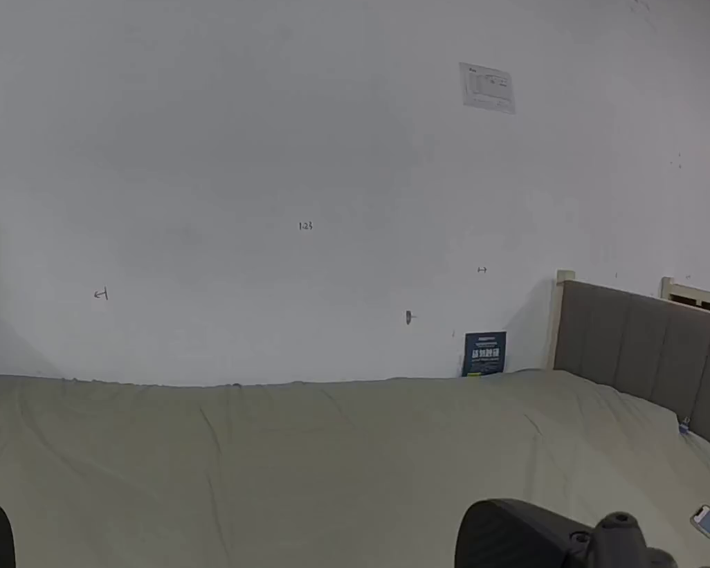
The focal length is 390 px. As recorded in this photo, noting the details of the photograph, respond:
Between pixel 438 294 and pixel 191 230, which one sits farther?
pixel 438 294

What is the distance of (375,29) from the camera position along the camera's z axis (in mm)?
1158

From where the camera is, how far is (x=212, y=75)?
1.05m

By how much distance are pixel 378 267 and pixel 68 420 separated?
3.189 feet

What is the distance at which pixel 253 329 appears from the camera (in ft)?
3.78

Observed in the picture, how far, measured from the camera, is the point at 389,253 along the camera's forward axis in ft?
4.08

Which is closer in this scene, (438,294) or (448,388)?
(448,388)

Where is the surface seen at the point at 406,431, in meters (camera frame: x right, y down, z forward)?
(0.128, 0.323, 0.849)

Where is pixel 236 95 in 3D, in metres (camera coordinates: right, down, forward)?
(-0.325, -0.578, 1.072)

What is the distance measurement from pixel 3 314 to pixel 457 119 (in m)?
1.67

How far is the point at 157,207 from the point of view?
41.15 inches

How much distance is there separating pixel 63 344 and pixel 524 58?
6.397 ft

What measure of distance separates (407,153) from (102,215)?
96.8 centimetres

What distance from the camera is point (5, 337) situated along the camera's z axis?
0.94 meters

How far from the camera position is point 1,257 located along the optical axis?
2.994 feet

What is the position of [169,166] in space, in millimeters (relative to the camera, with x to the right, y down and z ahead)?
(-528, -362, 1043)

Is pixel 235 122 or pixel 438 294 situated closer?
pixel 235 122

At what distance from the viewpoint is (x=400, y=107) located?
1204 mm

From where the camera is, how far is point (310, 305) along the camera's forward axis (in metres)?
1.19

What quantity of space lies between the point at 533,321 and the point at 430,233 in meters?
0.54

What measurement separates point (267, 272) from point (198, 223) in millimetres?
253
